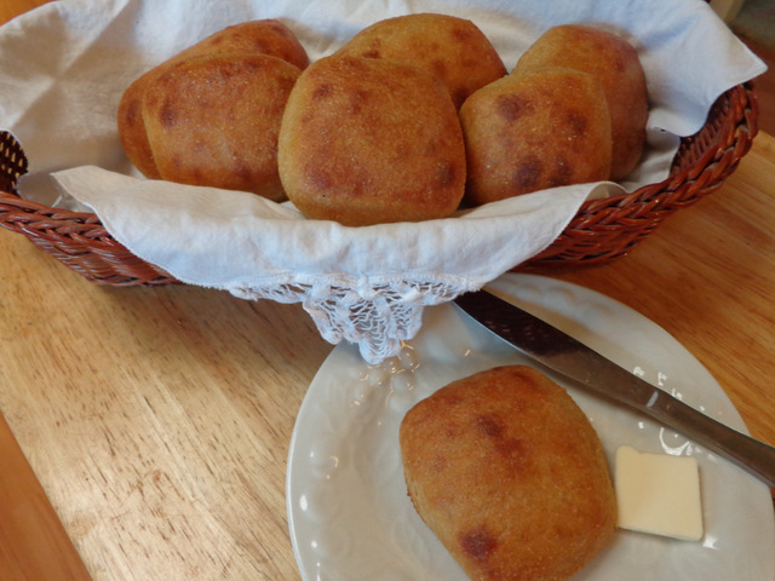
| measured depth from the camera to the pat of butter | 295 millimeters |
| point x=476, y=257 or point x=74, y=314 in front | point x=476, y=257 |
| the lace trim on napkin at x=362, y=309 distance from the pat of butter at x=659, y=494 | 130 millimeters |
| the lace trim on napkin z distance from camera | 305 millimeters |
